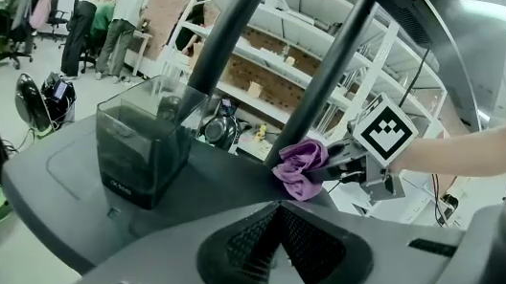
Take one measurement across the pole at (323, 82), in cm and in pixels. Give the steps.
True span ≈ 4.5 cm
Edges: (314, 77), (334, 89)
Span in the image = sqrt((334 - 314)^2 + (89 - 77)^2) = 23 px
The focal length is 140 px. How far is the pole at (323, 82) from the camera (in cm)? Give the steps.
Distance = focal length * true span / span in the image = 140 * 4.5 / 23 = 27.4 cm
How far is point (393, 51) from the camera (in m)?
1.217
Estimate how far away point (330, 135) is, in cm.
136.5
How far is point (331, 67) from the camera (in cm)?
25.4
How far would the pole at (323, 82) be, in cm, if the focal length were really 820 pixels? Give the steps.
Distance = focal length * true span / span in the image = 820 * 4.5 / 23 = 160.4 cm
